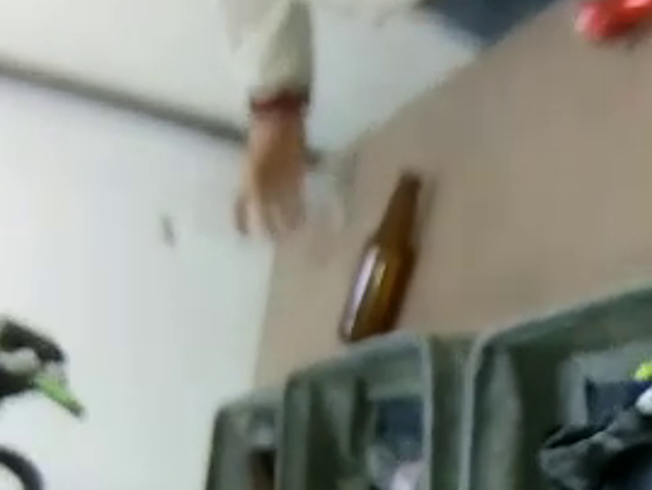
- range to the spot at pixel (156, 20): 1.7 m
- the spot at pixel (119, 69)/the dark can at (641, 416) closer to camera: the dark can at (641, 416)
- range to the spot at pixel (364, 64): 1.7 m
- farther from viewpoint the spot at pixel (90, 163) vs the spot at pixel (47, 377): the spot at pixel (90, 163)
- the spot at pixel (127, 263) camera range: 1.7 m
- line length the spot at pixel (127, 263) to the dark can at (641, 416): 1.4 m
